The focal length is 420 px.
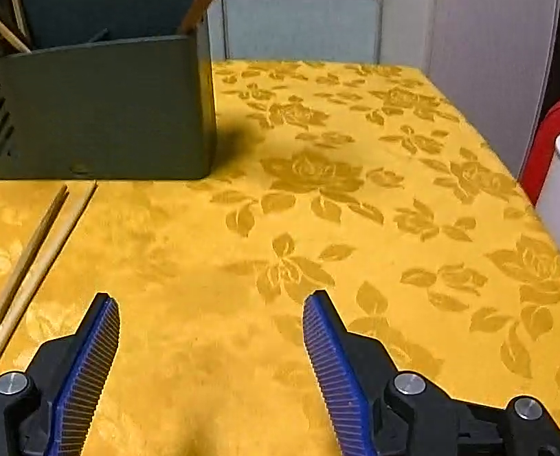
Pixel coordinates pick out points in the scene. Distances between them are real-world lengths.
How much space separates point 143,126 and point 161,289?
127 millimetres

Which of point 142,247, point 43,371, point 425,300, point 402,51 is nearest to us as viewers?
point 43,371

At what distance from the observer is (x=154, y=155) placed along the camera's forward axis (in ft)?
1.01

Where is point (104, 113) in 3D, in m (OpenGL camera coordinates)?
(-0.127, 0.083, -0.283)

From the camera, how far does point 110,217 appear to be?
283 millimetres

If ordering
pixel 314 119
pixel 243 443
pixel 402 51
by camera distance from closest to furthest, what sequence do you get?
pixel 243 443 < pixel 314 119 < pixel 402 51

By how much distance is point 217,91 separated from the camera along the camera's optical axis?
46.7cm

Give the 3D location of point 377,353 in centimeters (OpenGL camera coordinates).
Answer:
(2.4, -3.0, -9.6)

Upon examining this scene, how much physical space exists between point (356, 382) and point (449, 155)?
1.066ft

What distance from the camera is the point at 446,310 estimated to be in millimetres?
226

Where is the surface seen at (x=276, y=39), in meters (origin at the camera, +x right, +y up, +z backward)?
(0.002, 0.452, -0.954)

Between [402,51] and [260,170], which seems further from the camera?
[402,51]

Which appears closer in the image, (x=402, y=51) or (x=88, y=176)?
(x=88, y=176)

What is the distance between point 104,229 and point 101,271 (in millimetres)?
42

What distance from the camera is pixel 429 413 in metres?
0.07

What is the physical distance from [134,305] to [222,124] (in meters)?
0.23

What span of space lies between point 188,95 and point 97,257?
12.6 cm

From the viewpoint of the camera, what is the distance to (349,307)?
228 mm

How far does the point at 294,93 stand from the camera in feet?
1.53

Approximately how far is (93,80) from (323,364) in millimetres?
253

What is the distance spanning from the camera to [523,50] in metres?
0.72

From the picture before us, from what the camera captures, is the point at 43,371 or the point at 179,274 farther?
the point at 179,274

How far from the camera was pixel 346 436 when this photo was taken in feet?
0.27
